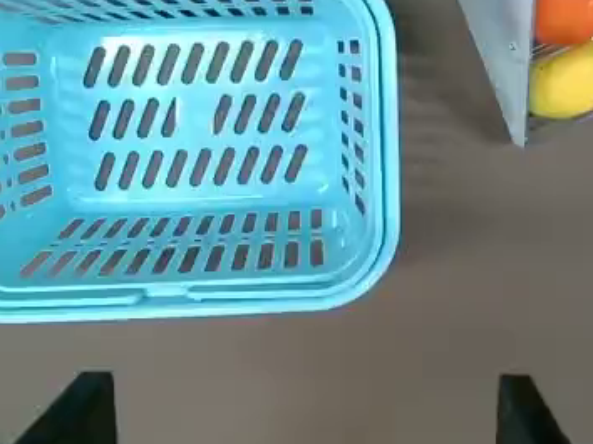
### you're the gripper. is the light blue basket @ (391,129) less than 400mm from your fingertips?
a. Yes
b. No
a.

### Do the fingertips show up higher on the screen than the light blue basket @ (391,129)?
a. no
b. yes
a.

